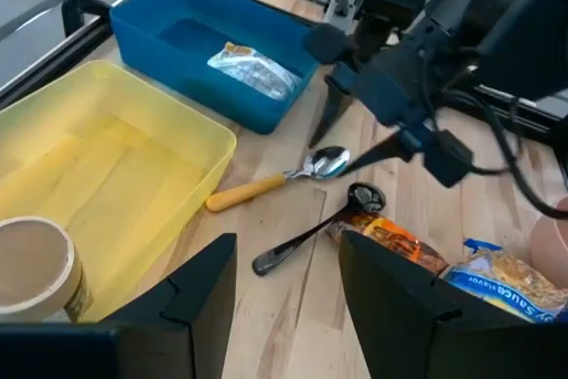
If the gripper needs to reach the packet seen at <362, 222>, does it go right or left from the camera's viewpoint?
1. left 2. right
2
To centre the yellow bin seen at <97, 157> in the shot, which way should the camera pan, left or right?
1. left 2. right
1
